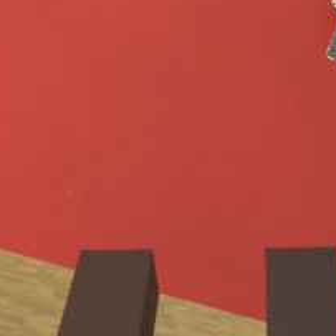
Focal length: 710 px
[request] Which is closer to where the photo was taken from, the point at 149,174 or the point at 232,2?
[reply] The point at 232,2
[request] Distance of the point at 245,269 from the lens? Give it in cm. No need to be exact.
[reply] 48 cm
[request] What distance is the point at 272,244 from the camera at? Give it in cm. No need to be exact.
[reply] 47 cm
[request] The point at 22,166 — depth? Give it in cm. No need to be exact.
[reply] 45 cm
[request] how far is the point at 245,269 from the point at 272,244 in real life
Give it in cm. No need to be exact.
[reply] 3 cm
